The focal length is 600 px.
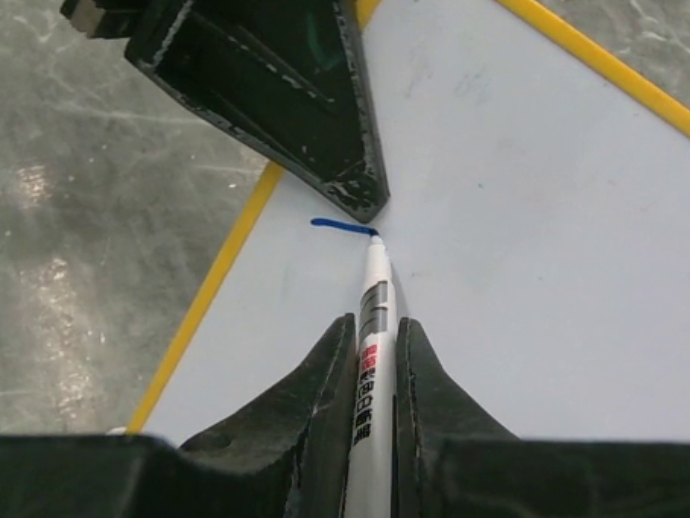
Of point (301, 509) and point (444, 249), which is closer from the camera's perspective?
point (301, 509)

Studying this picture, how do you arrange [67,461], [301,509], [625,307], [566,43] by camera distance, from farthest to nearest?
[625,307] > [566,43] > [301,509] > [67,461]

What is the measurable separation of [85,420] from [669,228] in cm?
29.0

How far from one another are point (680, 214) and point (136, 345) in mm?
275

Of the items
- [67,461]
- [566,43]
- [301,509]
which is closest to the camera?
[67,461]

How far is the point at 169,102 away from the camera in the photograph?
1.239 ft

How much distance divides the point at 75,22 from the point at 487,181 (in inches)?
4.74

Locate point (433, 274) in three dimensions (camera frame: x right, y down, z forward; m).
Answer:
(0.030, 0.005, 0.200)

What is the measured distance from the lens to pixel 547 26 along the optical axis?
6.36 inches

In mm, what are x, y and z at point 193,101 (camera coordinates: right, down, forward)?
(-44, -47, 181)

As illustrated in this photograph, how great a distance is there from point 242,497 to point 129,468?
1.4cm

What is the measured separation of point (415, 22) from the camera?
6.77 inches

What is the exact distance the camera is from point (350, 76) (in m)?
0.174

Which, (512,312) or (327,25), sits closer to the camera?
(327,25)

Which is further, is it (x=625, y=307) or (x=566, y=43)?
(x=625, y=307)

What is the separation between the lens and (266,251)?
21.5 centimetres

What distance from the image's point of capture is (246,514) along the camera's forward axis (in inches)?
1.94

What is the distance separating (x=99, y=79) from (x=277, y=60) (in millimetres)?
242

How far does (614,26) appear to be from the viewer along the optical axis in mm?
449

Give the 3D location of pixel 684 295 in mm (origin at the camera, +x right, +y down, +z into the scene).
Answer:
(106, 11, 178)

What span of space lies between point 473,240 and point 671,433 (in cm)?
9.7

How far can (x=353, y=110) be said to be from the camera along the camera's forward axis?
17.7 centimetres

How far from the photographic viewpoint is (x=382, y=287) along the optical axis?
166 millimetres
